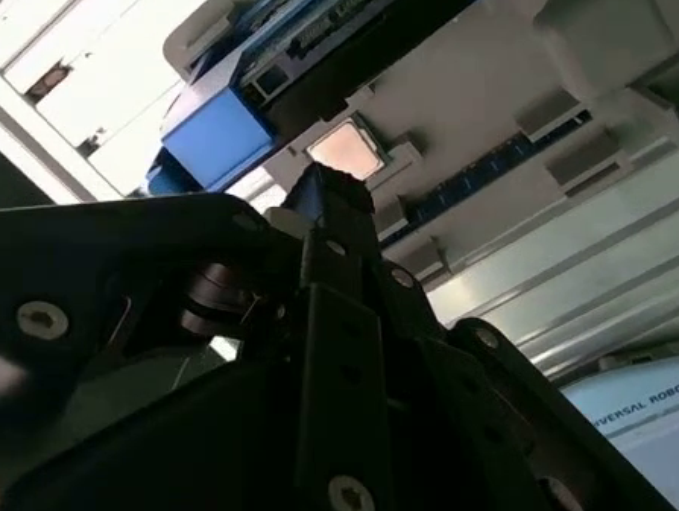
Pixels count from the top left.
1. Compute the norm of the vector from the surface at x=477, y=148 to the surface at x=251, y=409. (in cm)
About 28.5 cm.
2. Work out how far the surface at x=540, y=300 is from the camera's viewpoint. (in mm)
About 410 mm.
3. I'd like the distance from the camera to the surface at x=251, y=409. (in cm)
About 8.0 cm.
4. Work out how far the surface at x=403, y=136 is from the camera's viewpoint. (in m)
About 0.331 m.
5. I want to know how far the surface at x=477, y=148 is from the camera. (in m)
About 0.339 m.
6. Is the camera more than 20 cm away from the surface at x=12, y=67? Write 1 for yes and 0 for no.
1
